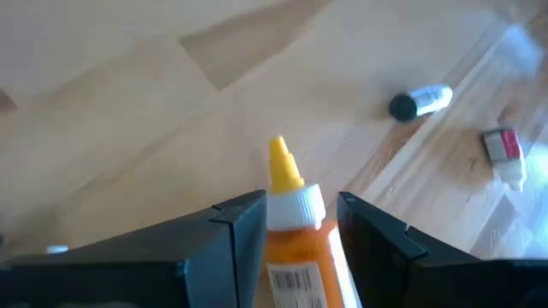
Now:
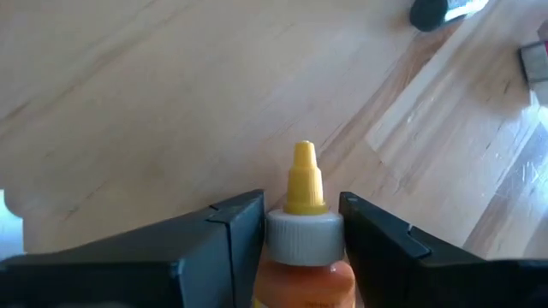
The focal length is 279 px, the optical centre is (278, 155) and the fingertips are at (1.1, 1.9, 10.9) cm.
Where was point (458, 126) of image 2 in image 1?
[431, 198]
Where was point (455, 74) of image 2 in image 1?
[427, 155]
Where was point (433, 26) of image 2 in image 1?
[408, 118]
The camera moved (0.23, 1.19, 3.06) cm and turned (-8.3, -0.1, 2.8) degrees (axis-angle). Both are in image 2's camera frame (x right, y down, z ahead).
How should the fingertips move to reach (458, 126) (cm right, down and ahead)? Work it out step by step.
Match in image 1: (431, 198)
Lens distortion: small
Corrected for the turn = (431, 198) rotated by (8.3, 0.1, -2.8) degrees = (431, 150)
Shift in x = 431 - 458 = -27 px
Pixels from centre = 431 - 278 = 153 px
Depth = (focal length * move right - pixels from centre * move ahead) / shift = (279 * 0.23 - 153 * 3.06) / (-27) = (64.17 - 468.18) / (-27) = -404.01 / (-27) = 15.0 cm
Right of the camera = (x - centre x) * depth / focal length = (458 - 278) * 15.0 / 279 = 9.7 cm
Down from the camera = (y - centre y) * depth / focal length = (126 - 155) * 15.0 / 279 = -1.6 cm
From the fingertips = (right, down, depth) - fingertips = (9.7, -1.6, 15.0) - (1.1, 1.9, 10.9) = (8.6, -3.5, 4.1) cm
Between the fingers? no
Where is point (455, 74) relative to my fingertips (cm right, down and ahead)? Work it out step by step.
Match in image 1: (427, 155)
Lens distortion: small
Corrected for the turn = (427, 155) rotated by (8.3, 0.1, -2.8) degrees = (428, 107)
Shift in y = 107 - 74 = 33 px
Pixels from centre = 107 - 155 = -48 px
Depth = (focal length * move down - pixels from centre * move ahead) / shift = (279 * 1.19 - (-48) * 3.06) / 33 = (332.01 - (-146.88)) / 33 = 478.89 / 33 = 14.5 cm
Right of the camera = (x - centre x) * depth / focal length = (455 - 278) * 14.5 / 279 = 9.2 cm
Down from the camera = (y - centre y) * depth / focal length = (74 - 155) * 14.5 / 279 = -4.2 cm
From the fingertips = (right, down, depth) - fingertips = (9.2, -4.2, 14.5) - (1.1, 1.9, 10.9) = (8.1, -6.1, 3.6) cm
Between the fingers? no
